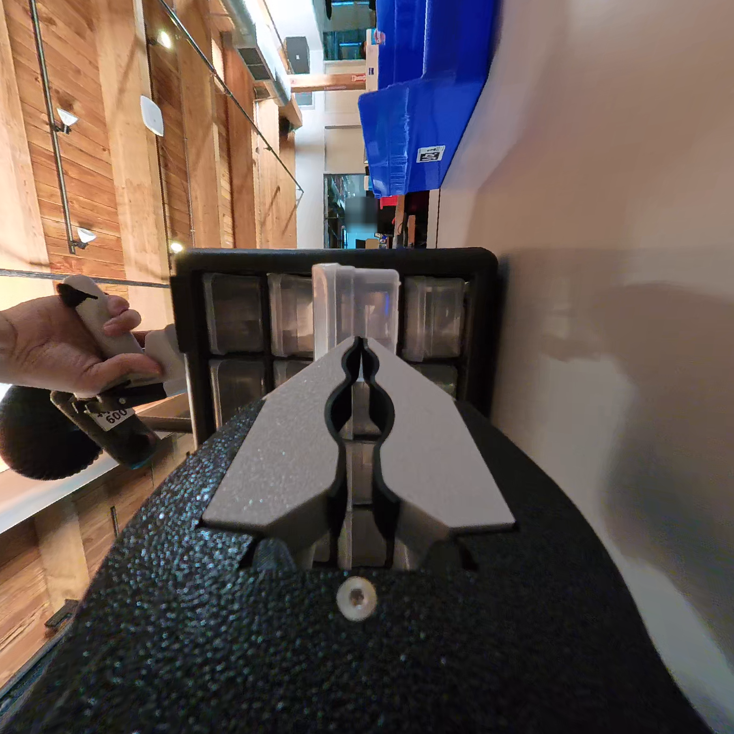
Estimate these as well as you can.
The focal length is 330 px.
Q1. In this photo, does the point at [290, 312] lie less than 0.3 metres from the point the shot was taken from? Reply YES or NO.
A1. YES

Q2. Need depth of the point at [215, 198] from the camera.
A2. 422.2 centimetres

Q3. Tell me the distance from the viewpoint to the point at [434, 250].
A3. 20.3 centimetres

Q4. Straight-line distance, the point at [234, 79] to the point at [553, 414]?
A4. 686.3 centimetres

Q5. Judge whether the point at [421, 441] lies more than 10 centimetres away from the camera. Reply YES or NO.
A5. NO

